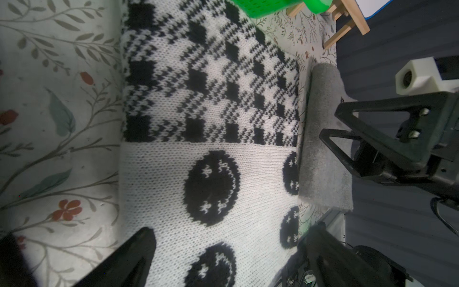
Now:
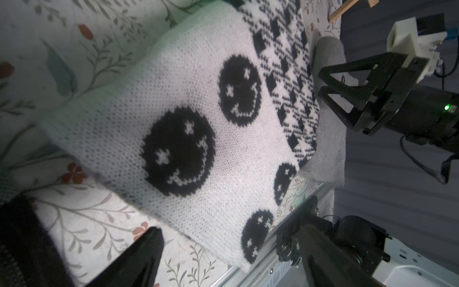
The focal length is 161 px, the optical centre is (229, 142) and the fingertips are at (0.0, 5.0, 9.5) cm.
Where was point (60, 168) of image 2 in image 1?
[52, 206]
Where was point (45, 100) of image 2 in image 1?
[44, 141]
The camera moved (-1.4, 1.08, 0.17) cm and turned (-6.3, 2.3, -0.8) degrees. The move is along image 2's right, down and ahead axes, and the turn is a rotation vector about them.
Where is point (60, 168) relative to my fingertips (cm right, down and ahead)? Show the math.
In image 1: (52, 206)
Lens distortion: small, but non-square pixels can throw off triangulation
Depth by eye ≈ 11.0 cm
Right of the camera = (x - centre x) * depth / focal length = (60 - 229) * 11.0 / 161 = -11.5 cm
Down from the camera = (y - centre y) * depth / focal length = (168 - 142) * 11.0 / 161 = 1.8 cm
Offset = (right, down, depth) - fingertips = (-11.5, 1.8, 11.0) - (0.0, 5.0, 9.5) = (-11.5, -3.2, 1.5) cm
Would closing now pinch that exact spot? no
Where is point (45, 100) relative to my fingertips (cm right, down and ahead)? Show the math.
In image 1: (44, 141)
Lens distortion: small, but non-square pixels can throw off triangulation
Depth by eye ≈ 10.3 cm
Right of the camera ≈ -11.8 cm
Down from the camera ≈ -2.5 cm
Offset = (right, down, depth) - fingertips = (-11.8, -2.5, 10.3) - (0.0, 5.0, 9.5) = (-11.8, -7.5, 0.8) cm
Would closing now pinch that exact spot? no
